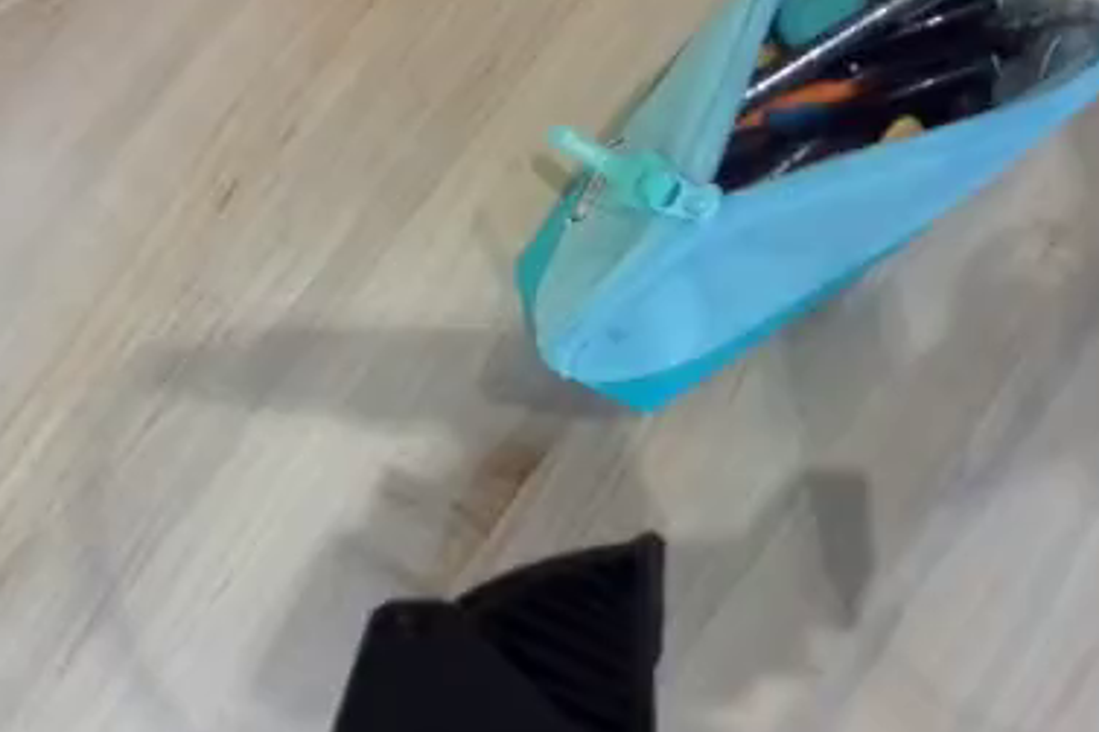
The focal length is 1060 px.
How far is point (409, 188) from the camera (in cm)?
38.9
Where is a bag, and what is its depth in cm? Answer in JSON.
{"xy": [671, 263], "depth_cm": 32.6}
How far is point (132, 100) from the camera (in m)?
0.369
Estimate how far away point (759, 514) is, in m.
0.420
